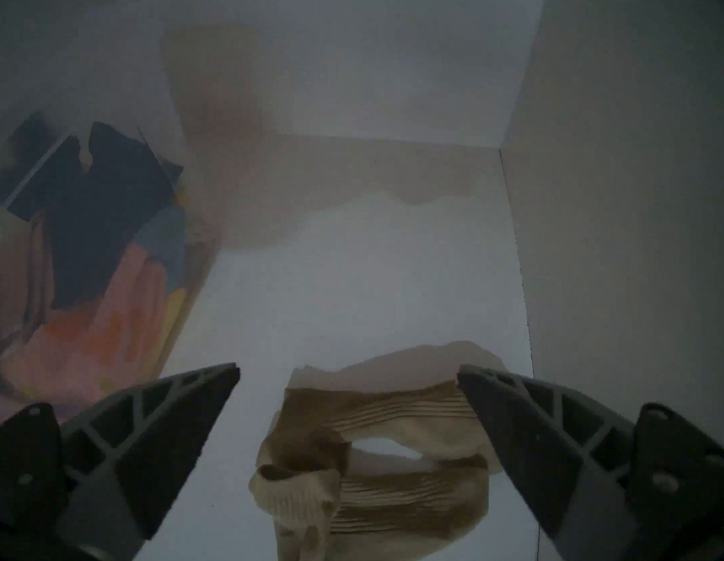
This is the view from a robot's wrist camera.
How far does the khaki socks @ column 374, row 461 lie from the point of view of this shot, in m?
0.232 meters
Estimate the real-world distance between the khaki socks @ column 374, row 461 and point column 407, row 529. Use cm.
5.2 centimeters
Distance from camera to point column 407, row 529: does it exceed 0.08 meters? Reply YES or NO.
YES
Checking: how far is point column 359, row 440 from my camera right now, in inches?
9.4 inches
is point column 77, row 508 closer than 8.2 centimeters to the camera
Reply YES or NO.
YES
